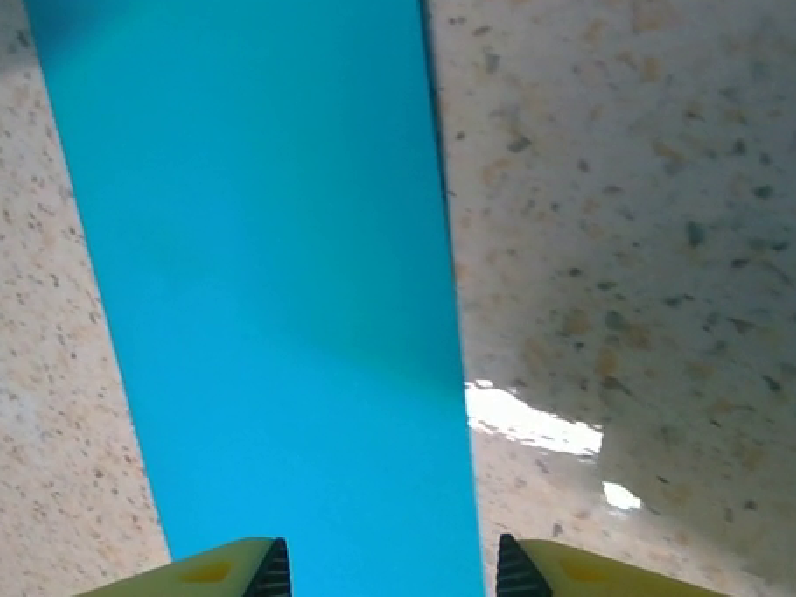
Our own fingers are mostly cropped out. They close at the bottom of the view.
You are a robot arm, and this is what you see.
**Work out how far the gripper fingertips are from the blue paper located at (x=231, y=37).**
Close to 0.093 m.

